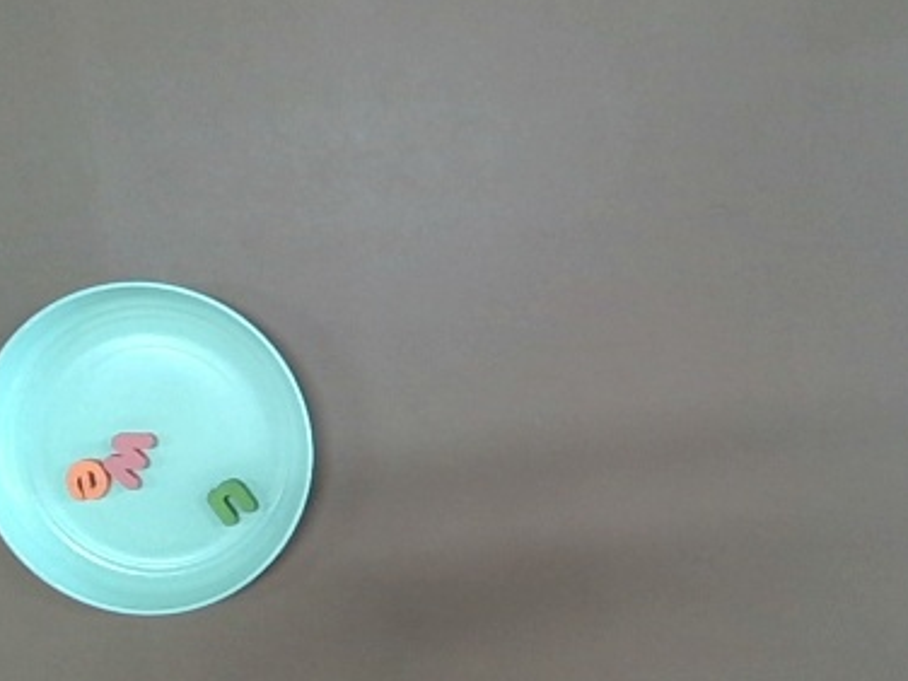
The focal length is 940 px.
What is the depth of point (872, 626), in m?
0.585
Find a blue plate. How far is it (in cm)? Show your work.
Pixel: (136, 525)
Endpoints: (143, 283), (143, 614)
Size in the image = 614 - 283 = 331 px
True size ~ 19.7 cm
Distance = focal length * true size / size in the image = 940 * 19.7 / 331 = 55.9 cm
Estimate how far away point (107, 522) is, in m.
0.569
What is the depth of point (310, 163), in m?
0.549
